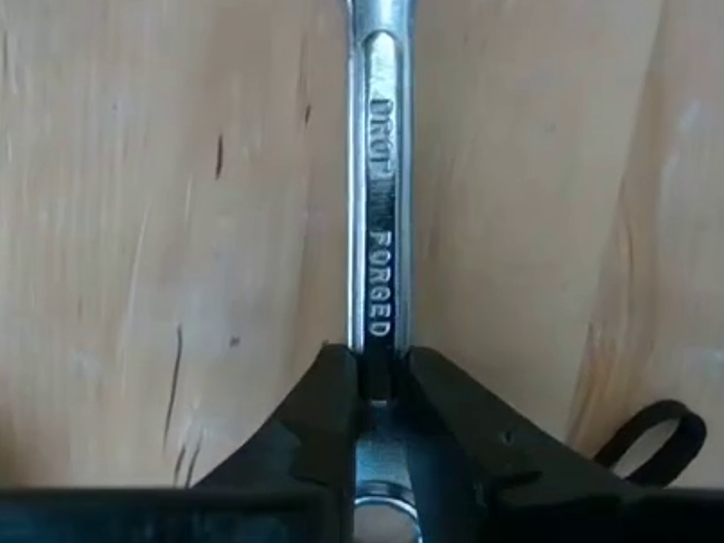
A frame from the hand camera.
How far off is point <588, 412> from whoever took this picture?
(A) 0.048 meters
(B) 0.100 meters
B
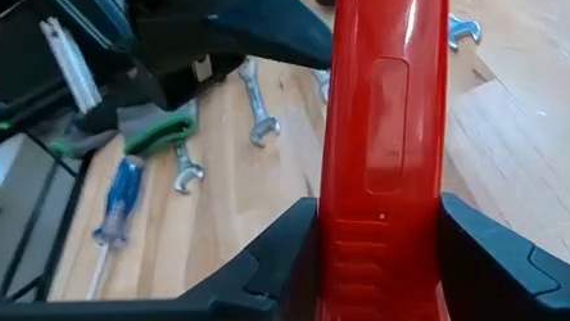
How far off is point <438, 195> from whoever took this picture?
(A) 0.148 meters
(B) 0.091 meters
B
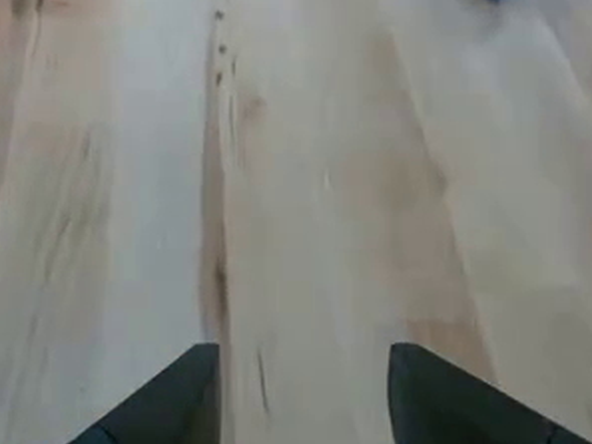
How far off is point <72, 40> from whoever took this picture?
(A) 0.174 meters
(B) 0.307 meters
(C) 0.098 meters
(D) 0.543 meters
B
